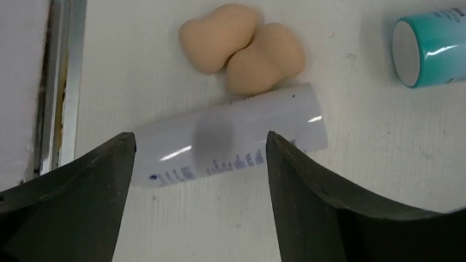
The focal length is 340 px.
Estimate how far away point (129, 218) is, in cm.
25.7
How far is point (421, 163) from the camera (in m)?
0.222
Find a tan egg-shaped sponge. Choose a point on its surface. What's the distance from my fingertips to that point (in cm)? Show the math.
Where the fingertips would meet: at (199, 140), depth: about 14.9 cm
Tan egg-shaped sponge: at (210, 38), depth: about 21.8 cm
Forward = object depth - fingertip depth = 21.8 - 14.9 = 6.9 cm
Right of the fingertips: about 0.4 cm
Down from the fingertips: about -5.9 cm
Straight-line distance = sqrt(forward^2 + right^2 + down^2) = sqrt(6.9^2 + 0.4^2 + (-5.9)^2) = 9.1 cm
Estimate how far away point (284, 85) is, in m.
0.236
